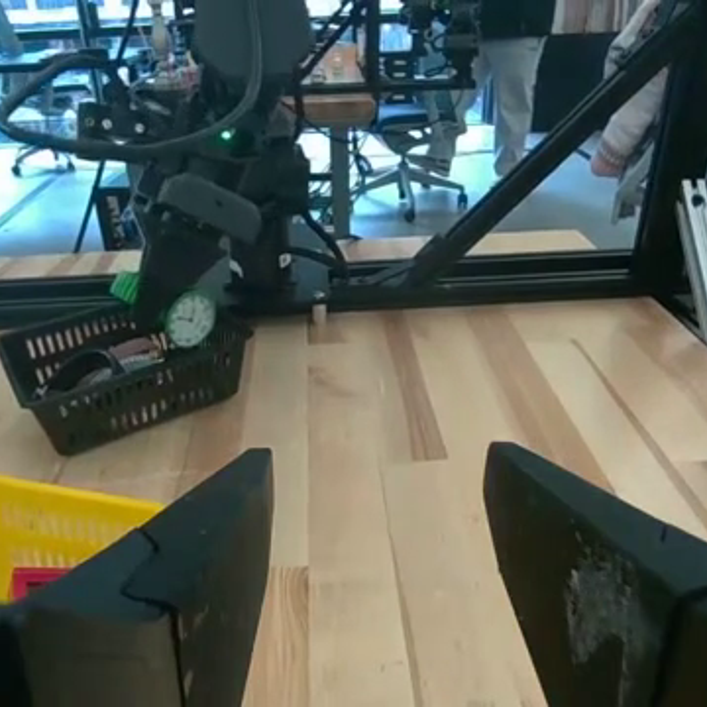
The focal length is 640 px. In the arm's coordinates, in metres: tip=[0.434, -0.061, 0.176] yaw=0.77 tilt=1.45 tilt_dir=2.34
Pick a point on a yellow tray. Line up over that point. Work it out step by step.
Yellow tray: pixel (2, 523)
Where the gripper would land: below the picture
Gap right in the picture ~ -0.176 m
Gap up in the picture ~ 0.151 m
Picture right, in the arm's axes = (cos(yaw), sin(yaw)) = (cos(0.77), sin(0.77)) = (0.718, 0.696)
Picture up, in the arm's axes = (-sin(yaw), cos(yaw)) = (-0.696, 0.718)
Move = gap right * picture right + gap up * picture up = -0.176 * (0.718, 0.696) + 0.151 * (-0.696, 0.718) = (-0.231, -0.014) m
Target = tip + move = (0.434, -0.061) + (-0.231, -0.014) = (0.203, -0.075) m
Distance to move = sqrt((-0.231)**2 + (-0.014)**2) = 0.231 m
Already lined up (within 0.02 m)? 0.231 >= 0.02, so no
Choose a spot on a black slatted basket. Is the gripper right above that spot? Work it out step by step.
Black slatted basket: pixel (91, 415)
Where the gripper would land: below the picture
Gap right in the picture ~ -0.173 m
Gap up in the picture ~ 0.267 m
Picture right, in the arm's axes = (cos(yaw), sin(yaw)) = (cos(0.77), sin(0.77)) = (0.718, 0.696)
Picture up, in the arm's axes = (-sin(yaw), cos(yaw)) = (-0.696, 0.718)
Move = gap right * picture right + gap up * picture up = -0.173 * (0.718, 0.696) + 0.267 * (-0.696, 0.718) = (-0.310, 0.071) m
Target = tip + move = (0.434, -0.061) + (-0.310, 0.071) = (0.124, 0.010) m
Distance to move = sqrt((-0.310)**2 + 0.071**2) = 0.318 m
Lined up (within 0.02 m)? 0.318 >= 0.02, so no
